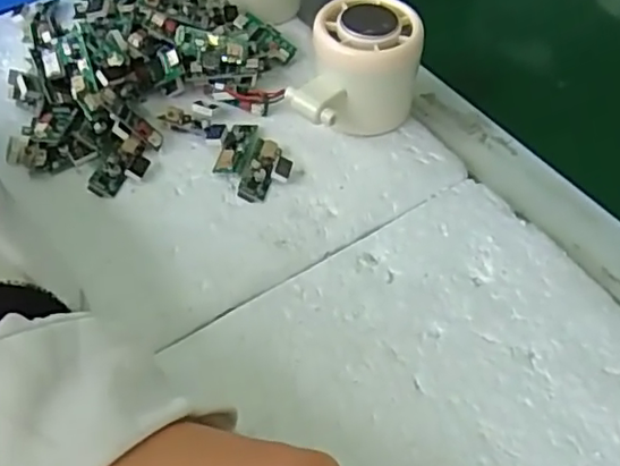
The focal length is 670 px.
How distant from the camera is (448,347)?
0.289 metres

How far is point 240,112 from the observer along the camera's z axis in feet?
1.230

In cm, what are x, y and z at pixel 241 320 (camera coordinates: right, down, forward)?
(-3.0, 3.8, 29.8)

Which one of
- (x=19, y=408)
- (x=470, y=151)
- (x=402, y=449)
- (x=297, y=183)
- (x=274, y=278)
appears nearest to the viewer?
(x=19, y=408)

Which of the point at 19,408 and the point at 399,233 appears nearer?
the point at 19,408

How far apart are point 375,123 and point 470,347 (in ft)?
0.440

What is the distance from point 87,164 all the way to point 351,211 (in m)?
0.136

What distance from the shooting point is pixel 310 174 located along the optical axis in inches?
13.72

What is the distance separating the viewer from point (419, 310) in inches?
11.84

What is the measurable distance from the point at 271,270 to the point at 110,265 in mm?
73

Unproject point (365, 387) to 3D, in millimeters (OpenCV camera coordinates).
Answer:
(23, 63, 277)

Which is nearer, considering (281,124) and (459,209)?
(459,209)

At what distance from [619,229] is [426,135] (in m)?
0.111

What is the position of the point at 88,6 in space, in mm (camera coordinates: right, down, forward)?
(-124, -127, 378)

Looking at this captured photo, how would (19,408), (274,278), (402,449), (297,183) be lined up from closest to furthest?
(19,408), (402,449), (274,278), (297,183)

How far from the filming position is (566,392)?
10.87 inches

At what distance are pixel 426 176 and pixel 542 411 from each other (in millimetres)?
131

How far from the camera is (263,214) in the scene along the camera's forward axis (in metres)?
0.332

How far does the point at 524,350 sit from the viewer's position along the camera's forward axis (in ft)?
0.946

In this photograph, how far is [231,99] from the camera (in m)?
0.371

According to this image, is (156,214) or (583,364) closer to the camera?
(583,364)

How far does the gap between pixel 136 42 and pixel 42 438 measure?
9.19 inches

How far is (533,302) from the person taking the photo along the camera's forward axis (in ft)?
0.991
